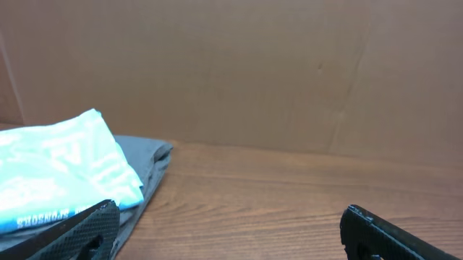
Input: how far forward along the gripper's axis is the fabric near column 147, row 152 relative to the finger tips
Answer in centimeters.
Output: 27.1 cm.
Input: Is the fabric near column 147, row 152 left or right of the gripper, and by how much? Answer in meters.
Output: Left by 0.145 m.
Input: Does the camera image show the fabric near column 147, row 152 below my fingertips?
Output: No.
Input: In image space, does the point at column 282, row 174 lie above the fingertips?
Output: Yes.
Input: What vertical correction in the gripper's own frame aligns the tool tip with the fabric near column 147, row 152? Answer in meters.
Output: Down by 0.136 m.
